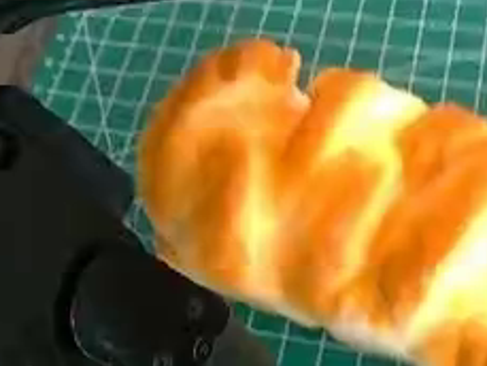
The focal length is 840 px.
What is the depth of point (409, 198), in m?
0.18
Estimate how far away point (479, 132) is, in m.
0.19
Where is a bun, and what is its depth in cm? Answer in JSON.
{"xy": [373, 215], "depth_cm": 18.0}
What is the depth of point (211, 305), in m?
0.10
